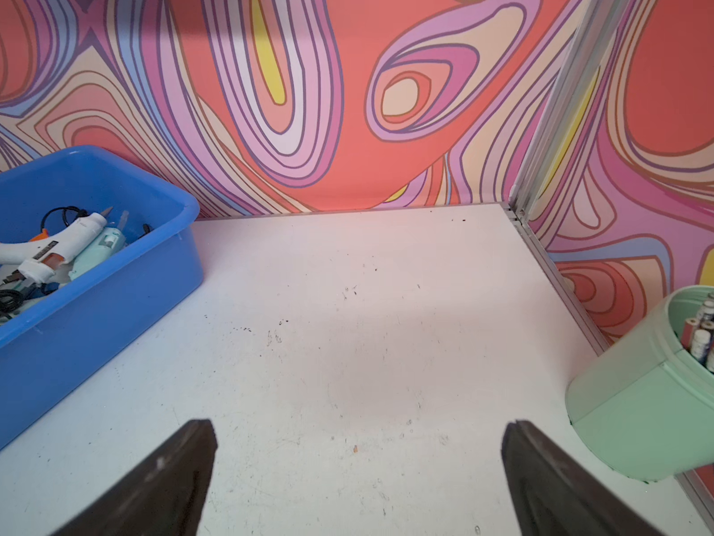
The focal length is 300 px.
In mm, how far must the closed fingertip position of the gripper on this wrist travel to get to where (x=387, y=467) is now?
253

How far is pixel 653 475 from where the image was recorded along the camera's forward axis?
27.6 centimetres

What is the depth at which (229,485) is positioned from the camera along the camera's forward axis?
0.30 meters

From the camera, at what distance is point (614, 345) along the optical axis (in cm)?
27.7

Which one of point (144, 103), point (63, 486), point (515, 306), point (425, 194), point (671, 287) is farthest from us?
point (425, 194)

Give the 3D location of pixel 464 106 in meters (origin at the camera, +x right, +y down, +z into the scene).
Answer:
(0.181, -0.254, 0.500)

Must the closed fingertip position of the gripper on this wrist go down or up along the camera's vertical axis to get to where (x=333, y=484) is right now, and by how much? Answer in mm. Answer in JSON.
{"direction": "down", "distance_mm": 149}

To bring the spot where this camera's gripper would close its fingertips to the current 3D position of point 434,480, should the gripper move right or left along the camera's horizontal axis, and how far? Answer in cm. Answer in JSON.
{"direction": "right", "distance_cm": 7.5}

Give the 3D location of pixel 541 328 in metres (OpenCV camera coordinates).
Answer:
(0.255, 0.078, 0.408)

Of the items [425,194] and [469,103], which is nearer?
[469,103]

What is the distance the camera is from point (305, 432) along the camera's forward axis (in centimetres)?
32.8

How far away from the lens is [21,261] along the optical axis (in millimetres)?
382

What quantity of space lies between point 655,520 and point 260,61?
26.57 inches

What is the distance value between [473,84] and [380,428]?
19.39 inches

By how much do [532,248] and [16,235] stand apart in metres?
0.83

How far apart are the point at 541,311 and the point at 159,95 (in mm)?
649

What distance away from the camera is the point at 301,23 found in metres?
0.42

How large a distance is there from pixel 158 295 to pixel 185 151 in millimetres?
259

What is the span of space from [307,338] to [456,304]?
218mm

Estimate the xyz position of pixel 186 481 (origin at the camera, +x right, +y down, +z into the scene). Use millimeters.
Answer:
(-46, 54, 82)

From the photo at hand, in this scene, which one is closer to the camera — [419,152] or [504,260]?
[504,260]

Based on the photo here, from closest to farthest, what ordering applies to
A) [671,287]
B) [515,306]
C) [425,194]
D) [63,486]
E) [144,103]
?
[63,486] → [671,287] → [515,306] → [144,103] → [425,194]

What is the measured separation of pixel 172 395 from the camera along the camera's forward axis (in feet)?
1.17

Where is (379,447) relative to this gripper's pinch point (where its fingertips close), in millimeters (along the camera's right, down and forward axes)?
(22, 127, 222)

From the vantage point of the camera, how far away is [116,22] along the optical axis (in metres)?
0.41

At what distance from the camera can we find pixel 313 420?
337 mm

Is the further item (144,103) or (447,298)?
(144,103)
